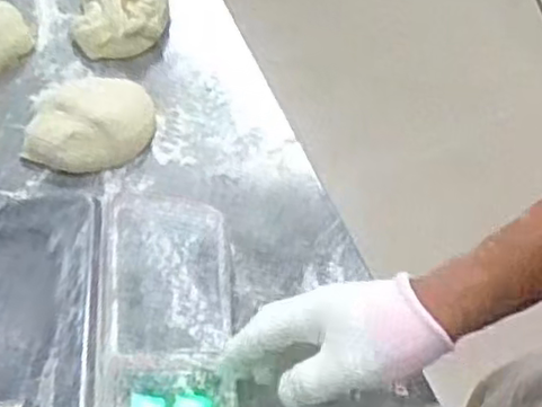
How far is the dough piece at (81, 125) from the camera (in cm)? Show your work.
Opposite edges: (25, 128), (156, 128)
True size ~ 12.6 cm
Apparent size = 156 - 25 = 131 px
Focal length ~ 730 px
Depth = focal length * true size / apparent size = 730 * 12.6 / 131 = 70.2 cm
